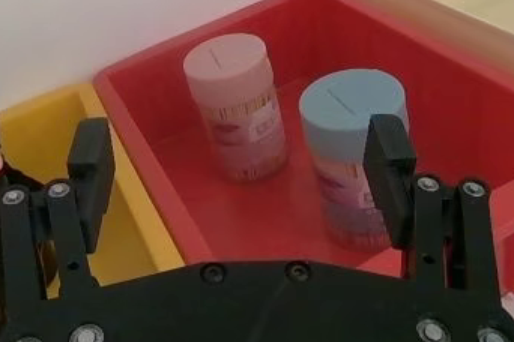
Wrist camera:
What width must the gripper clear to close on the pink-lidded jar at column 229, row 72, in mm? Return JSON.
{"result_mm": 46}
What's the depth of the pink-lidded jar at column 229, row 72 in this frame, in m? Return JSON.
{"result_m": 0.341}
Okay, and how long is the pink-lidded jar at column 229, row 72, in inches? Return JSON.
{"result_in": 3.7}
